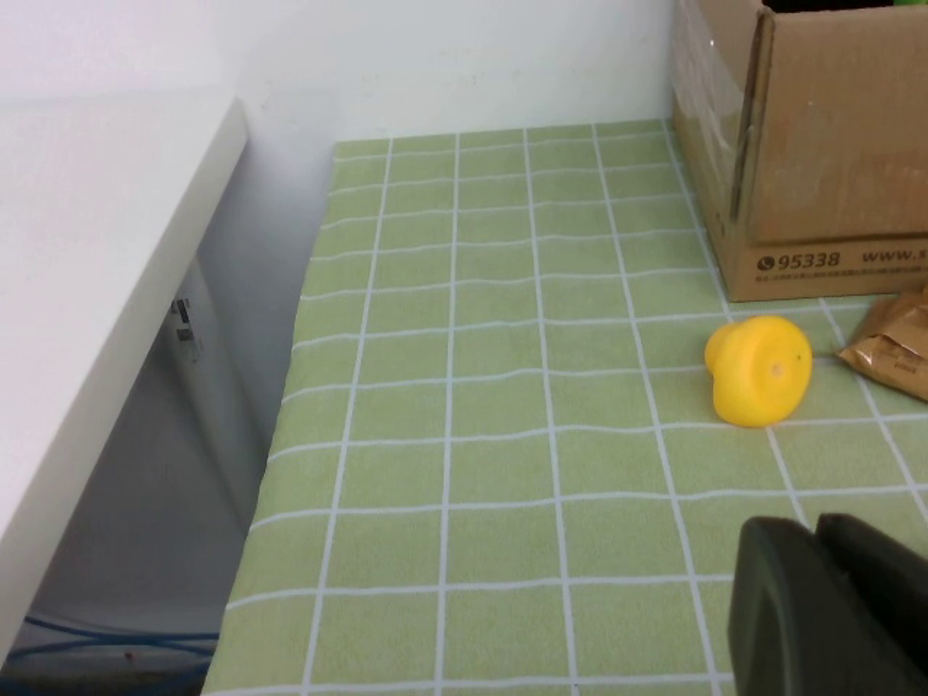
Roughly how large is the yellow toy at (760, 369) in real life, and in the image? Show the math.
Real span ≈ 5.2 cm
Endpoints: (751, 318), (771, 424)
Apparent span = √((771 - 751)² + (424 - 318)²) = 108 px
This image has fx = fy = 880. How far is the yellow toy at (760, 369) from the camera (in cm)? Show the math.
Distance = focal length × real span / apparent span = 880 × 5.2 / 108 = 42.4 cm
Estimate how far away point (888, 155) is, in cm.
44.2
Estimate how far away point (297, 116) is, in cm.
69.1
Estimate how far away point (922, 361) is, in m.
0.429
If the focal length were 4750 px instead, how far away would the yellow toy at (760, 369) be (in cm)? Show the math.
Distance = focal length × real span / apparent span = 4750 × 5.2 / 108 = 228.7 cm
